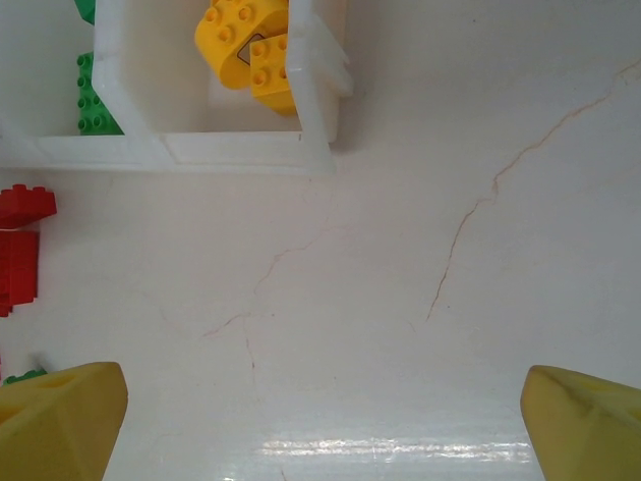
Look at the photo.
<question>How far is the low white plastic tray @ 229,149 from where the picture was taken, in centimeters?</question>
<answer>The low white plastic tray @ 229,149 lies at roughly 23.2 cm from the camera.</answer>
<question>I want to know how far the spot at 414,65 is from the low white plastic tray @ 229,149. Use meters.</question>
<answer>Measured point to point, the spot at 414,65 and the low white plastic tray @ 229,149 are 0.119 m apart.</answer>
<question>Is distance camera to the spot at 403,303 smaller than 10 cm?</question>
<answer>No</answer>
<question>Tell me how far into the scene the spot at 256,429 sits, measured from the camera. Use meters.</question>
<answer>Relative to the camera, the spot at 256,429 sits at a depth of 0.271 m.</answer>
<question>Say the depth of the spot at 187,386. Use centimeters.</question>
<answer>Relative to the camera, the spot at 187,386 sits at a depth of 29.3 cm.</answer>
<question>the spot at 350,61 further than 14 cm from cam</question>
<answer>Yes</answer>
